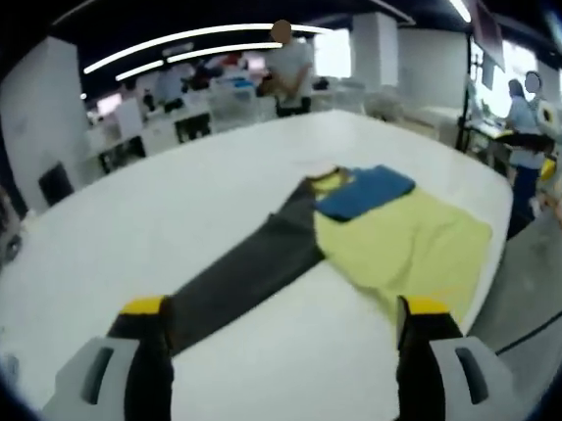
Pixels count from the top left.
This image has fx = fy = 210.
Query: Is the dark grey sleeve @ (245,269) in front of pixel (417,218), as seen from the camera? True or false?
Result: True
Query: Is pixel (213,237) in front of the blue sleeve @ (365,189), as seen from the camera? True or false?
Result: True
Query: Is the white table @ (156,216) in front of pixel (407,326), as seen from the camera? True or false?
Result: False
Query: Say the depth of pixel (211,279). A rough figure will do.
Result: Approximately 31 centimetres
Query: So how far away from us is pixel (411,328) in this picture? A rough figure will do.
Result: Approximately 7 centimetres
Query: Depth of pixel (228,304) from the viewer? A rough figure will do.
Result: Approximately 27 centimetres
